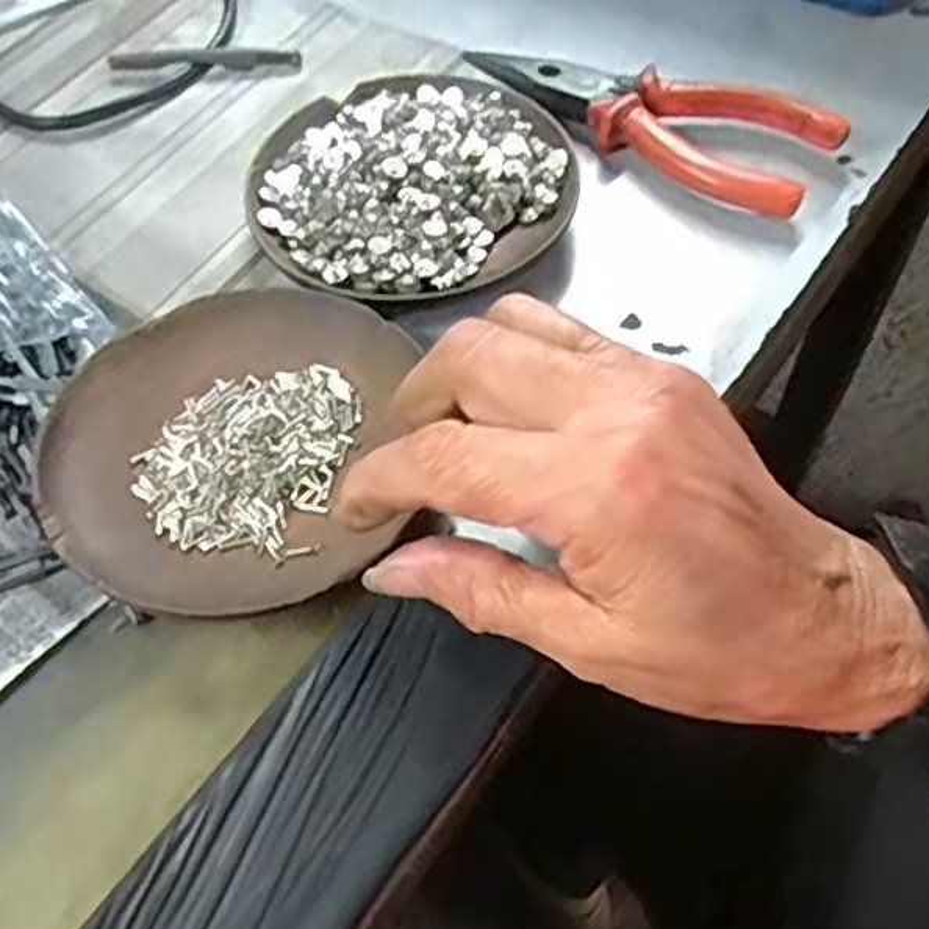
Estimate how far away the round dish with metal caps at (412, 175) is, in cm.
33.9
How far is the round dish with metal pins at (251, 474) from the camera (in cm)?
27.8
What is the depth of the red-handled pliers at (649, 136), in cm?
35.9
